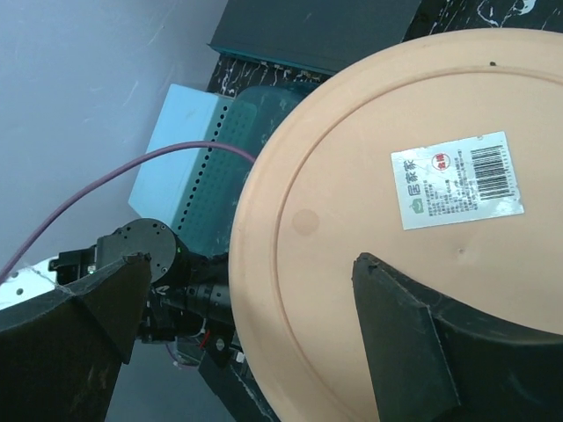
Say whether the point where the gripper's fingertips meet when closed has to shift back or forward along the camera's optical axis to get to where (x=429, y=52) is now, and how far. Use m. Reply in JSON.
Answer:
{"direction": "forward", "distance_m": 0.039}

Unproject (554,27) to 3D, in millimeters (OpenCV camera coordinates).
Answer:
(272, -183, 387)

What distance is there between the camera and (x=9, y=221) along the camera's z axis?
0.70m

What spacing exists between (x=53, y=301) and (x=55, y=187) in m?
0.75

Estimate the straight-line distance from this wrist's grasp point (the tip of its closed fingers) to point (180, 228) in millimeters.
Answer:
552

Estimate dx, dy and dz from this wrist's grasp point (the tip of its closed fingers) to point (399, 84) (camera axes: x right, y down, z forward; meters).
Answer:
(0.071, -0.082, 0.042)

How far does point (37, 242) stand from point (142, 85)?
0.38m

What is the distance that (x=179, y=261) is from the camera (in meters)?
0.30

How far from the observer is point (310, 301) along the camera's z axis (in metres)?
0.18

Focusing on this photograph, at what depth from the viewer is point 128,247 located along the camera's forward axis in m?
0.30

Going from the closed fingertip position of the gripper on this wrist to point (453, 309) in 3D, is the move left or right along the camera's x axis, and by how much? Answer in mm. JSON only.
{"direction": "right", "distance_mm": 52}

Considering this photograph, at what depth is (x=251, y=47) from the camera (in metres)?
0.66

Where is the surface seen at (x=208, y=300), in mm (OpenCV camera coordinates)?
(-67, 82, 348)

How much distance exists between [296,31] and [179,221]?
1.205ft

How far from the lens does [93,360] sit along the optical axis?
0.10m

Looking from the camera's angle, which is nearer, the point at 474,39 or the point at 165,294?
the point at 474,39

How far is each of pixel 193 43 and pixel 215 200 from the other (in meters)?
0.35

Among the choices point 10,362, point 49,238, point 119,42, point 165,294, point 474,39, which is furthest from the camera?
point 49,238

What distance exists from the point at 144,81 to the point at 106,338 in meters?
0.75

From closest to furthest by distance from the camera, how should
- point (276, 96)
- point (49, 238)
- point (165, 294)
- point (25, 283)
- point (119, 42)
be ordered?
1. point (165, 294)
2. point (25, 283)
3. point (276, 96)
4. point (119, 42)
5. point (49, 238)

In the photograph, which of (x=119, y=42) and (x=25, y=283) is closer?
(x=25, y=283)

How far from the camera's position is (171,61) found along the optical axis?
2.539ft

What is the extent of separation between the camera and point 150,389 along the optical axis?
0.75 meters

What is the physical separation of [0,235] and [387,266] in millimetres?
804

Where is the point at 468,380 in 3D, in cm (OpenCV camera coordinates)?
(3.2, 2.9, 6.5)

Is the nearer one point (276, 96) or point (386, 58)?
point (386, 58)

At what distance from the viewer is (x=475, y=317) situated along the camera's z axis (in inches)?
3.25
